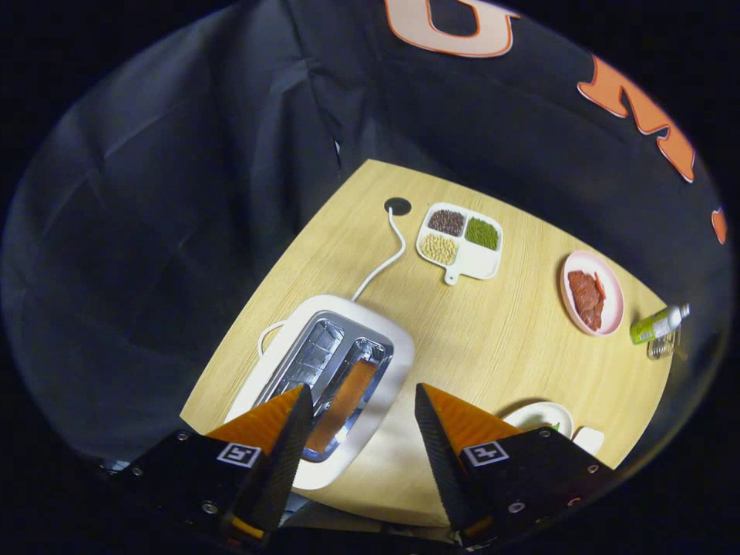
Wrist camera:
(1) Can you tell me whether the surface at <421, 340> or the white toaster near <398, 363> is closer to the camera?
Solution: white toaster near <398, 363>
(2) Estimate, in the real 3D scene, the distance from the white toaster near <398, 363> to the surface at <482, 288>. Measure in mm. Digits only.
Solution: 274
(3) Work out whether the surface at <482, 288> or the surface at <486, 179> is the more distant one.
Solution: surface at <486, 179>
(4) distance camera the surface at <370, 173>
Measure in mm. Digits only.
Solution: 569
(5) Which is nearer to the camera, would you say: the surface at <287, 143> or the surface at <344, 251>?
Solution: surface at <344, 251>
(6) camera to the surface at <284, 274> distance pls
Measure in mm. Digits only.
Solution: 426
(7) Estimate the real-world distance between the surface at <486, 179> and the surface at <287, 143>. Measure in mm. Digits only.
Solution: 588
